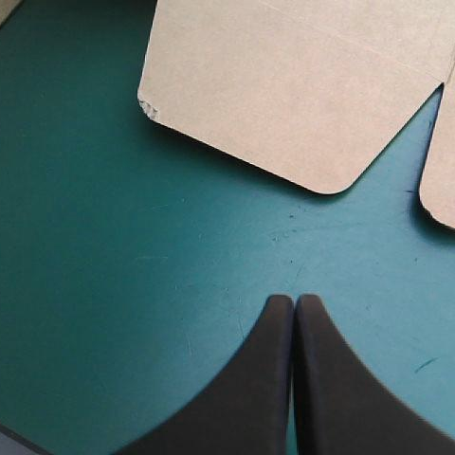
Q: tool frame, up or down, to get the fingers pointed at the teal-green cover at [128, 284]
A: down
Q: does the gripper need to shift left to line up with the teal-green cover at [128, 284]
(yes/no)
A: yes
